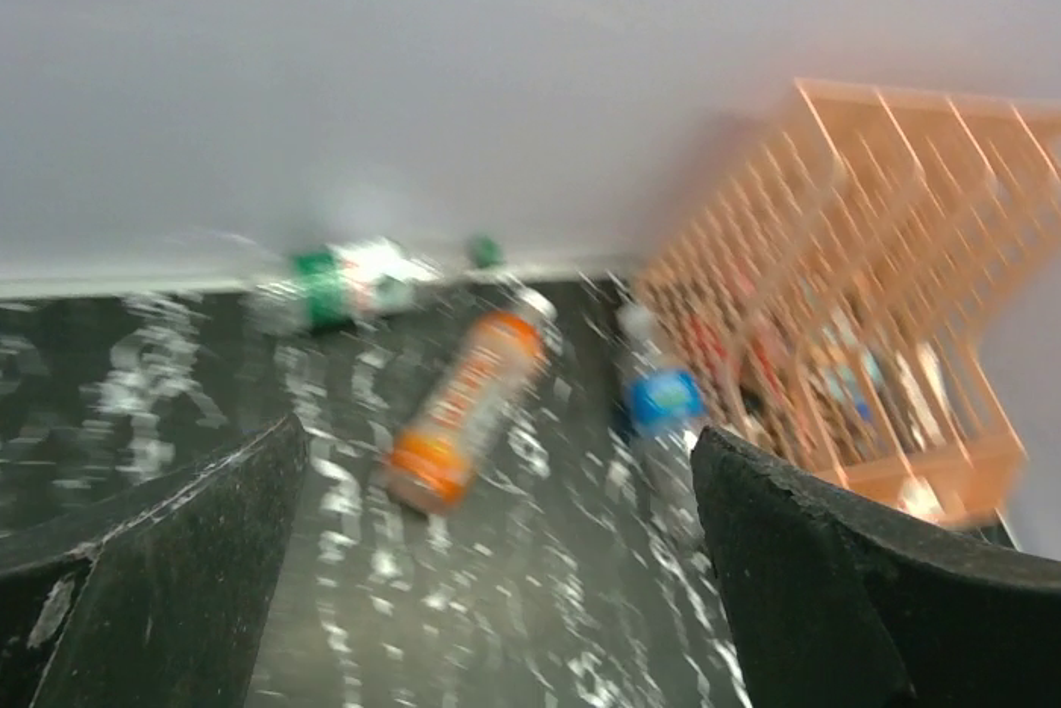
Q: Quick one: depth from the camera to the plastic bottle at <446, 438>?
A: About 0.510 m
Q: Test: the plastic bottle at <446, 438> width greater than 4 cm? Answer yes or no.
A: Yes
